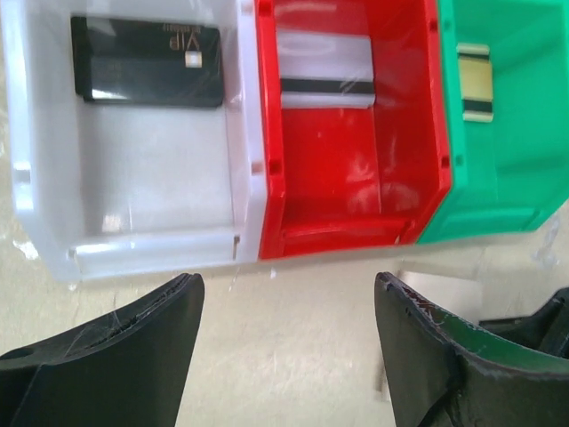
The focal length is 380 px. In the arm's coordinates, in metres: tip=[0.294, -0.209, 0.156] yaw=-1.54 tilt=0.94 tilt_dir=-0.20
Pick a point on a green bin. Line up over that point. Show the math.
Green bin: pixel (516, 155)
Spot straight below the gripper: (244, 266)
Gap right in the picture: about 0.232 m
Gap up in the picture: about 0.093 m
Picture right, in the arm's axes = (cos(yaw), sin(yaw)) = (cos(-1.54), sin(-1.54)) = (0.031, -1.000)
Picture up, in the arm's axes = (-sin(yaw), cos(yaw)) = (1.000, 0.031)
Move = gap right * picture right + gap up * picture up = 0.232 * (0.031, -1.000) + 0.093 * (1.000, 0.031) = (0.100, -0.229) m
Target = tip + move = (0.294, -0.209) + (0.100, -0.229) = (0.394, -0.438) m
Length of the move = sqrt(0.100^2 + (-0.229)^2) = 0.250 m
Already lined up (within 0.02 m)? 0.250 >= 0.02, so no
